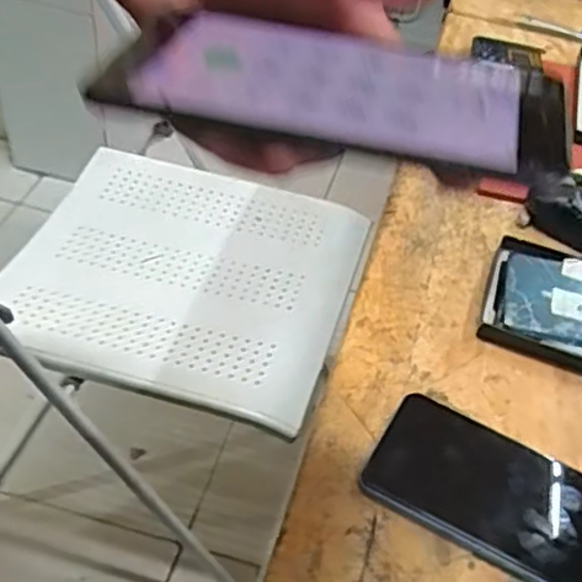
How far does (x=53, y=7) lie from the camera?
1.25 metres

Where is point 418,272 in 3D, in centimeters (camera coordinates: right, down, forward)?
(9.2, -1.3, 54.0)

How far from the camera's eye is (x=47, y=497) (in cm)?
114.9

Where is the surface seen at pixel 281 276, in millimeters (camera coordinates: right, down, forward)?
(-10, -18, 928)

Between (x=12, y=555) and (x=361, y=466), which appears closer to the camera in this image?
(x=361, y=466)

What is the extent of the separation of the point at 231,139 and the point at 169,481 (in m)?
1.01

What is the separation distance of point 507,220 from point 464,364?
5.98 inches

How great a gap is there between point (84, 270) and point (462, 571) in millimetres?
650

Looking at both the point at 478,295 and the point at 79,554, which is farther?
the point at 79,554

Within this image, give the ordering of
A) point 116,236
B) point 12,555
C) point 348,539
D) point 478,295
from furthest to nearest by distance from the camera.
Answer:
point 12,555 > point 116,236 > point 478,295 > point 348,539

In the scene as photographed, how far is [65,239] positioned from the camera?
0.95 metres

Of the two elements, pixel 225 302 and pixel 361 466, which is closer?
pixel 361 466

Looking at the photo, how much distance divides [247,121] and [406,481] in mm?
249

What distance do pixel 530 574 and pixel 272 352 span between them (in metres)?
0.48

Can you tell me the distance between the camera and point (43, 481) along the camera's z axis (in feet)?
3.81

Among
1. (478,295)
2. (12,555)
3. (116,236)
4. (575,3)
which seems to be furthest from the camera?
(12,555)

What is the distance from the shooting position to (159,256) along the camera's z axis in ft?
3.11

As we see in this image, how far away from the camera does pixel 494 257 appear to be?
54.9 centimetres

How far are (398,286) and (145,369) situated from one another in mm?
371

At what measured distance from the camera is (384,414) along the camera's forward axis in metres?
0.45

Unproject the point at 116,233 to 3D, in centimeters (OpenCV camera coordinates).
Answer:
(-21.4, -7.1, 95.7)

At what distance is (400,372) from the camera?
0.48 meters

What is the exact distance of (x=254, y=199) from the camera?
1.01 meters
